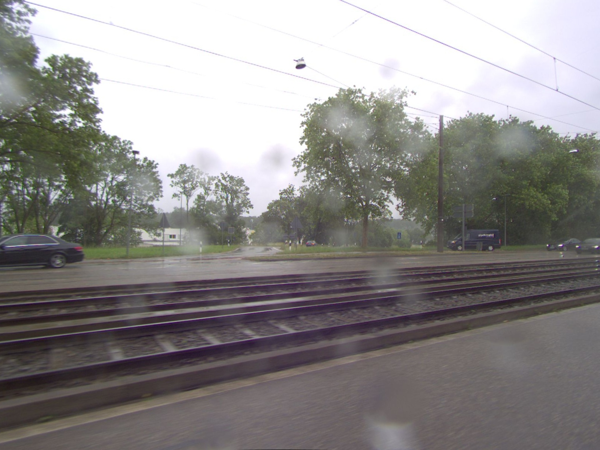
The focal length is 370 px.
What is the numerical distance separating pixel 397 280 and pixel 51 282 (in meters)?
9.64

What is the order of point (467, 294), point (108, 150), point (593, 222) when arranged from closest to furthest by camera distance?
1. point (467, 294)
2. point (108, 150)
3. point (593, 222)

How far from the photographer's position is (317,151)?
96.1 feet

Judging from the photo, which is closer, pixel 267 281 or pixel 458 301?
pixel 458 301

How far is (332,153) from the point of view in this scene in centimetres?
3214

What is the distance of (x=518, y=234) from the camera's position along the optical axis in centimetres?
5703

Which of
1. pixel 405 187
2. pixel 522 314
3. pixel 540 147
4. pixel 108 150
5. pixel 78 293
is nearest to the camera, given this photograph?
pixel 522 314

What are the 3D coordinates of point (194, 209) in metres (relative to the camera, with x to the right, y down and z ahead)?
(-18.63, -2.60, 63.99)

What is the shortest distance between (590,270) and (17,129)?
27.7 m

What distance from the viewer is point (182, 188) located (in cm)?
6990

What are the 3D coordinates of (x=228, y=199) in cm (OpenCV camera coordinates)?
(-1468, -503, 7483)

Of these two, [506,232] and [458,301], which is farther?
[506,232]

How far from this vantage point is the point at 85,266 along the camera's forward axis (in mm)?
14322

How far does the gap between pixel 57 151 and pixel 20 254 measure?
8172 mm

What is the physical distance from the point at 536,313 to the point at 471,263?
10.9 m

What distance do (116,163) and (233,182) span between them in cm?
3081

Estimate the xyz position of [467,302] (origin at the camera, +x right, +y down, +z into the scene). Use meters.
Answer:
(3.41, 1.53, 7.68)

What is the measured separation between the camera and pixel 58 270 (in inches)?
508

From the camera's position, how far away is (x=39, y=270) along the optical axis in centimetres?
1303

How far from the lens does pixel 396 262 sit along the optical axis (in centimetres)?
1714

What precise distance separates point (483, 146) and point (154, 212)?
4242 centimetres

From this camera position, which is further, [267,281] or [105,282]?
[267,281]

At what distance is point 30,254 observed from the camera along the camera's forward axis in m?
14.8
